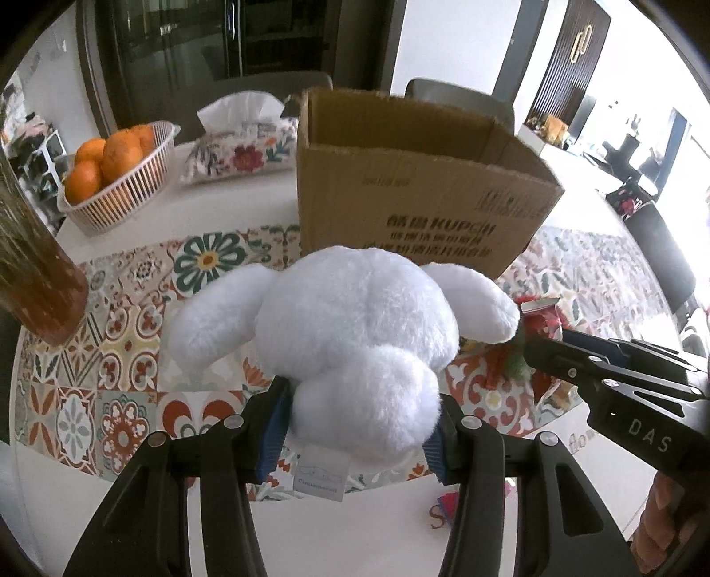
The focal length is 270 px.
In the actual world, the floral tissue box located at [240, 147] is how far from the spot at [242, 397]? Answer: Around 332 mm.
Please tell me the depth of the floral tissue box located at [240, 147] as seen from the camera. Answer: It's about 325 mm away.
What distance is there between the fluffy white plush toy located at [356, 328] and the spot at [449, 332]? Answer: Approximately 36 mm.
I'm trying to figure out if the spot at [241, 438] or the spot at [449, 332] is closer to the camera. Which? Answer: Looks like the spot at [241, 438].
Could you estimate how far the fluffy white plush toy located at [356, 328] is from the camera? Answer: Its depth is about 84 mm.
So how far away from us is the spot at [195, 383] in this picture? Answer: I'd say 214 mm.
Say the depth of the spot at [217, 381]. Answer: Roughly 218 mm.
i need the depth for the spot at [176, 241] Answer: Maybe 291 mm.
